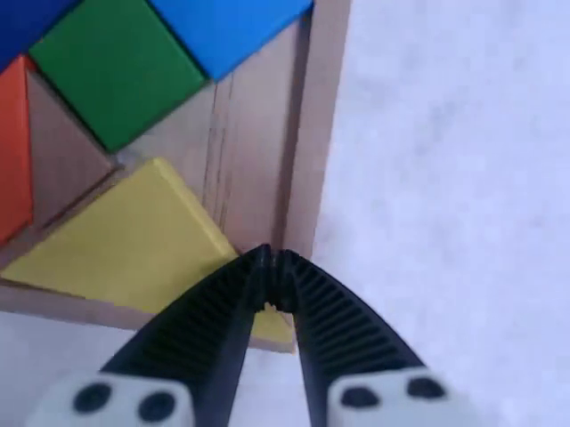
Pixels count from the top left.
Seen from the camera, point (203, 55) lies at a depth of 115 mm.
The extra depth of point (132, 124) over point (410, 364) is 33 mm.
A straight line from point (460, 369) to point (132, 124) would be 135 mm long.
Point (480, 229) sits 129 mm from the camera.
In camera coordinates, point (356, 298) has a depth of 107 mm.
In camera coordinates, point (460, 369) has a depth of 141 mm.
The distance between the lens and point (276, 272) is 126 mm.
